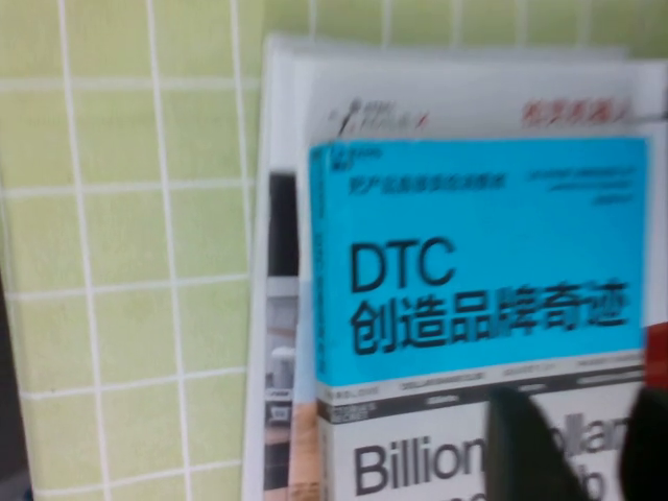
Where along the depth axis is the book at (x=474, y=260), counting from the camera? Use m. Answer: Approximately 0.296 m.
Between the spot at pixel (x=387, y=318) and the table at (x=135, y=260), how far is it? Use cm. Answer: Just about 12.5 cm.
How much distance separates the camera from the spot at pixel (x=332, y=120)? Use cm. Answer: Its depth is about 29.7 cm.
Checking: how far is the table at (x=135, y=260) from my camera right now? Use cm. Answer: 30.7 cm.
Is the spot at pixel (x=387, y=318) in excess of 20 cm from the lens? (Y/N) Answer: Y
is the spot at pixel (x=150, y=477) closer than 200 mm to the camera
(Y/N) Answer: N
